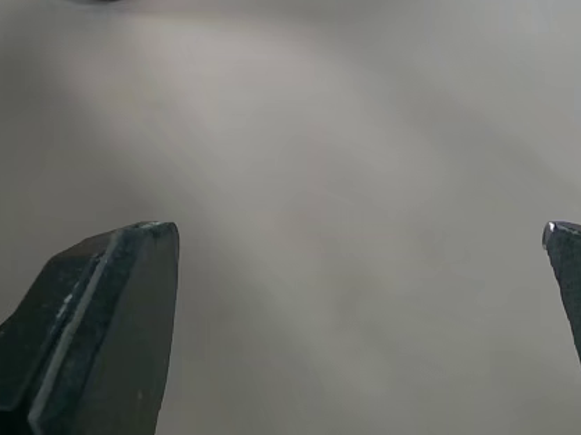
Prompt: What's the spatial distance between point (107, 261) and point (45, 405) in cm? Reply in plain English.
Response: The actual distance between point (107, 261) and point (45, 405) is close to 2.1 cm.

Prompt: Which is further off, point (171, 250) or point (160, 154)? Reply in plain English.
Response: Between point (171, 250) and point (160, 154), the object deeper in the scene is point (160, 154).

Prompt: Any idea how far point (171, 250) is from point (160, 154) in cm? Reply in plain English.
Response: As the crow flies, point (171, 250) to point (160, 154) is 14.9 cm.

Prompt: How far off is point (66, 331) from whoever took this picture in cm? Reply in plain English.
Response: Point (66, 331) appears at a camera distance of 6.3 cm.

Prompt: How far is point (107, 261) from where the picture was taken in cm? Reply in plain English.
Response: The depth of point (107, 261) is 7.3 cm.

